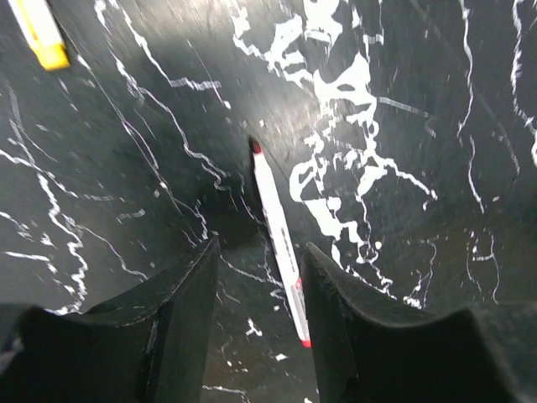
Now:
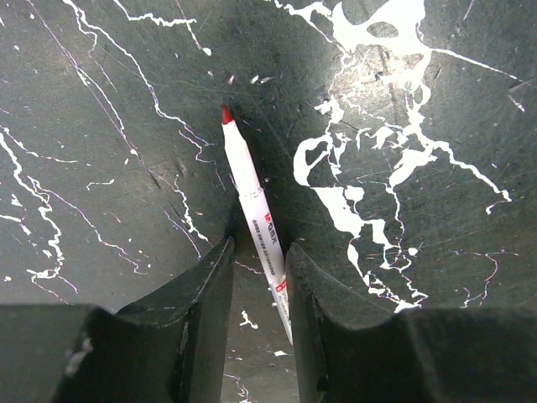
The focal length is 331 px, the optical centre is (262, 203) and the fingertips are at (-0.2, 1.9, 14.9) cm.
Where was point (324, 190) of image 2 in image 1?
[312, 202]
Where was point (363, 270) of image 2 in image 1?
[344, 266]
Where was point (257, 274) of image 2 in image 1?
[261, 282]
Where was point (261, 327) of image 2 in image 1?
[264, 333]
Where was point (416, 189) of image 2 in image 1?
[376, 196]
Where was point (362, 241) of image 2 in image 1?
[341, 241]
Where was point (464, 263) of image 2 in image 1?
[414, 250]
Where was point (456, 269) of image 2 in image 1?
[409, 255]
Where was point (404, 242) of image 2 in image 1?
[372, 238]
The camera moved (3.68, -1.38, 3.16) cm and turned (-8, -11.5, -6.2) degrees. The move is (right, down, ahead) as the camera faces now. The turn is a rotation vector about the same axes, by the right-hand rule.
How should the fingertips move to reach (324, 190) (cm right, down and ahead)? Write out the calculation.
Same point in image 1: (312, 202)
Lens distortion: small
With the camera's turn undone = (312, 202) rotated by (8, 11.5, 6.2) degrees = (386, 164)
Shift in x = 386 - 324 = 62 px
Pixels from centre = 386 - 262 = 124 px
Depth = (focal length · move right - pixels from centre · move ahead) / shift = (331 · 3.68 - 124 · 3.16) / 62 = (1218.08 - 391.84) / 62 = 826.24 / 62 = 13.3 cm
Right of the camera = (x - centre x) · depth / focal length = (324 - 262) · 13.3 / 331 = 2.5 cm
Down from the camera = (y - centre y) · depth / focal length = (190 - 203) · 13.3 / 331 = -0.5 cm
Offset = (right, down, depth) - fingertips = (2.5, -0.5, 13.3) - (-0.2, 1.9, 14.9) = (2.7, -2.4, -1.6) cm
Between the fingers? no
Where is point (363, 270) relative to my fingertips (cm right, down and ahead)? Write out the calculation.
Same point in image 1: (344, 266)
Lens distortion: small
With the camera's turn undone = (344, 266) rotated by (8, 11.5, 6.2) degrees = (411, 234)
Shift in x = 411 - 363 = 48 px
Pixels from centre = 411 - 262 = 149 px
Depth = (focal length · move right - pixels from centre · move ahead) / shift = (331 · 3.68 - 149 · 3.16) / 48 = (1218.08 - 470.84) / 48 = 747.24 / 48 = 15.6 cm
Right of the camera = (x - centre x) · depth / focal length = (363 - 262) · 15.6 / 331 = 4.8 cm
Down from the camera = (y - centre y) · depth / focal length = (270 - 203) · 15.6 / 331 = 3.2 cm
Offset = (right, down, depth) - fingertips = (4.8, 3.2, 15.6) - (-0.2, 1.9, 14.9) = (5.0, 1.3, 0.7) cm
Between the fingers? maybe
